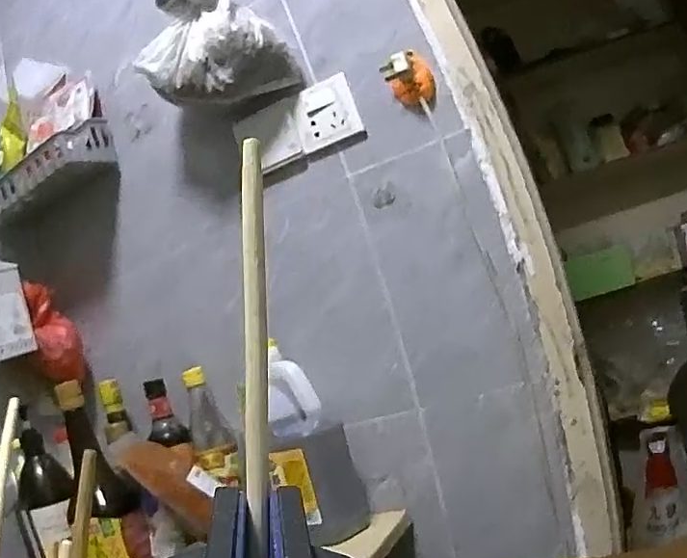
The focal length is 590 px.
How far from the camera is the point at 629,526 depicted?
1.49 m

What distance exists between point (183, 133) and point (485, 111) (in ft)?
1.40

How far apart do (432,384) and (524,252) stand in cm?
19.1

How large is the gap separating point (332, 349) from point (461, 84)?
0.37m

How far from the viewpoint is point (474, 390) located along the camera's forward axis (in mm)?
682

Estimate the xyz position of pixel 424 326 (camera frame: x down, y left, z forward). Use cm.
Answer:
(5.5, -9.7, 70.4)

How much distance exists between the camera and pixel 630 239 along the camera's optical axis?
70.85 inches

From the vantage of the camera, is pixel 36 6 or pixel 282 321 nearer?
pixel 282 321

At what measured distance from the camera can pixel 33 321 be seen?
32.89 inches

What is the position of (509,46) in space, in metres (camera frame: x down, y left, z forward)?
(-0.810, -0.594, 1.904)

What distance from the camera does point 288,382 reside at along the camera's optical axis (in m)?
0.69

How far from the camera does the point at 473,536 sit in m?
0.68

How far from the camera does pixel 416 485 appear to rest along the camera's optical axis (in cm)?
70.2

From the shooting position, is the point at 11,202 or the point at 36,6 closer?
the point at 11,202

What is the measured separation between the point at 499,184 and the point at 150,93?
21.05 inches

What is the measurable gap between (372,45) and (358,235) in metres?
0.25

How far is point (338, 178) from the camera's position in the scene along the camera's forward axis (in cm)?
74.3

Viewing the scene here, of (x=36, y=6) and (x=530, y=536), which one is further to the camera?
(x=36, y=6)

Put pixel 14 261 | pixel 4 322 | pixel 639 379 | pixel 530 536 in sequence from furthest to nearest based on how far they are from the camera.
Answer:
pixel 639 379 → pixel 14 261 → pixel 4 322 → pixel 530 536

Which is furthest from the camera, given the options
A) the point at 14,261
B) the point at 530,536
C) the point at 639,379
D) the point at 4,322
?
the point at 639,379

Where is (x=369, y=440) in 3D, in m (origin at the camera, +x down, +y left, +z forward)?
(0.201, -0.035, 0.726)

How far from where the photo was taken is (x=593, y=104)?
1.83m

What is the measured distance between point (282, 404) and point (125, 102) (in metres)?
0.54
